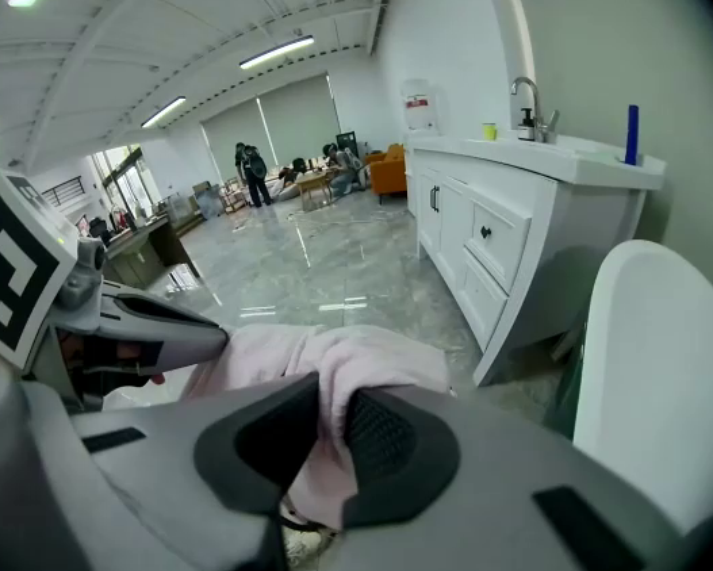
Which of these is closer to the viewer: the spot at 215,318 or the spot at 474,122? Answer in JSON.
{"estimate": "spot at 474,122"}
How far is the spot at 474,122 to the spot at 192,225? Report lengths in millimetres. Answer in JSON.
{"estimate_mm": 6075}
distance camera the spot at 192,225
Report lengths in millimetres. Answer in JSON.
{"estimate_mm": 4270}
